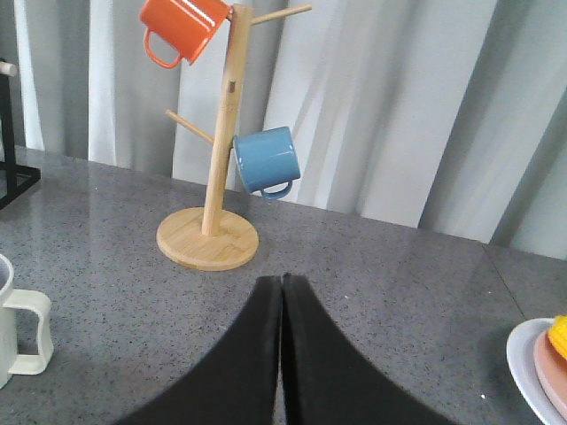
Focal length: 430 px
[request] If the gripper drifted off the blue mug seen at 267,158 and ended up over the cup, which way did it drift, left or right?
[reply] Left
[request] If the camera focused exactly on the cup, would the wooden mug tree be blurred because it lies behind the focus or in front of the focus?
[reply] Behind the focus
[request] If this photo were rotated 180 degrees, which side of the cup would the wooden mug tree be on: right or left?
[reply] Left
[request] Moving straight at a fixed speed, which of the wooden mug tree or the cup would take the camera more seconds to touch?
[reply] The wooden mug tree
